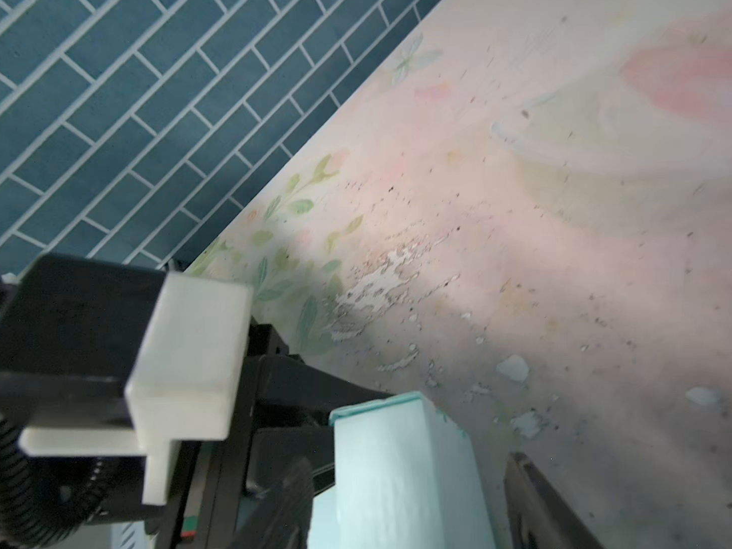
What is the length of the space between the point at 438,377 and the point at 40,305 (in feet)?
0.747

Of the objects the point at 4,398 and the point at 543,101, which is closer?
the point at 4,398

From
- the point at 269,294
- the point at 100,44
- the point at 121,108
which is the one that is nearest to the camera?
the point at 269,294

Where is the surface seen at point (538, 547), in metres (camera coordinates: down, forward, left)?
(0.054, 0.067, -0.036)

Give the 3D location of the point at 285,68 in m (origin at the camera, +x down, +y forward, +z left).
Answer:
(-0.315, 0.576, 0.127)

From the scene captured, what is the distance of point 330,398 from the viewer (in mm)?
154

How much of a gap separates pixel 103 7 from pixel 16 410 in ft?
1.840

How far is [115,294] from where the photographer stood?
8.4 centimetres

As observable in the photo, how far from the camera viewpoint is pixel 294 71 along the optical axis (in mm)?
585

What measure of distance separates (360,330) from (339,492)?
0.198m

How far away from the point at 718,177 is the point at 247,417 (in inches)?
12.74

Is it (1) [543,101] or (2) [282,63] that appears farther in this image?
(2) [282,63]

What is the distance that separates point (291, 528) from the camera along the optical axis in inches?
3.08

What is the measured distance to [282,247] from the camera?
464 millimetres

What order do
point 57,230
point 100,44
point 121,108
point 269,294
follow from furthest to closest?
point 57,230
point 121,108
point 100,44
point 269,294

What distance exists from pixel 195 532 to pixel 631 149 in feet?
1.169

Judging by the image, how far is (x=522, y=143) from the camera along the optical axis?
324mm

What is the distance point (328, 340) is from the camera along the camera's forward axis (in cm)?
33.9

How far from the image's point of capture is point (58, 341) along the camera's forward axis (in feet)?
0.248

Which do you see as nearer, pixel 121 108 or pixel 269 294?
pixel 269 294

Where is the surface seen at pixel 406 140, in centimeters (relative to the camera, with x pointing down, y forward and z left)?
(-15.9, 43.1, -5.4)

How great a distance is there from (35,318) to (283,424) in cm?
10.3

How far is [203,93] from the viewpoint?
1.781 ft
